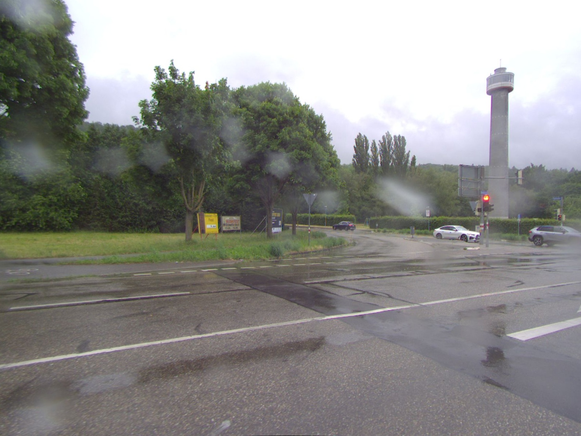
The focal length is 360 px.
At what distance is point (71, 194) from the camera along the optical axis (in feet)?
129

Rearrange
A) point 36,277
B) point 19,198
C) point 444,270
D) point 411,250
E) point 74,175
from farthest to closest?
point 74,175, point 19,198, point 411,250, point 444,270, point 36,277

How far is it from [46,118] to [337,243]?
15.9m

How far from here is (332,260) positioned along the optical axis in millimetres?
22094

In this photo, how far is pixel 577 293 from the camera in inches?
298

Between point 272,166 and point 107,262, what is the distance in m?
13.7

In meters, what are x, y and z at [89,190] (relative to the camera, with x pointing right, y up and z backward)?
(-21.95, 2.82, -39.07)

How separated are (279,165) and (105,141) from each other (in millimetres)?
28999

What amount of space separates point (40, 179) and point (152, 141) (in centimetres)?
2663

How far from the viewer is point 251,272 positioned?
1581 centimetres

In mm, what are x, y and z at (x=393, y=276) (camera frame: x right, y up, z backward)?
(2790, -1529, -9677)

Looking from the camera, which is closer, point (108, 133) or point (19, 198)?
point (19, 198)

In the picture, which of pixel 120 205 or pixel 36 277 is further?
pixel 120 205

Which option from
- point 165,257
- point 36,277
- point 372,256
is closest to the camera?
point 36,277

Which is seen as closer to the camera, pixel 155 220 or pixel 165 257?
pixel 165 257

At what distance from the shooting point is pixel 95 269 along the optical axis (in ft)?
35.9

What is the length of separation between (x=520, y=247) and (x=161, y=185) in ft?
70.3

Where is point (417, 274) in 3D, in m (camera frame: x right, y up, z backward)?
(3.65, -1.57, -10.29)

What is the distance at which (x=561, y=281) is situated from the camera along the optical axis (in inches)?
359

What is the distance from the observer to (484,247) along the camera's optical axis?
21.9 metres

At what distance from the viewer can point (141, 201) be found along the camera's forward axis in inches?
1630

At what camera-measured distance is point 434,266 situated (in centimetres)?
1228

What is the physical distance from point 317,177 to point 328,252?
33.0ft
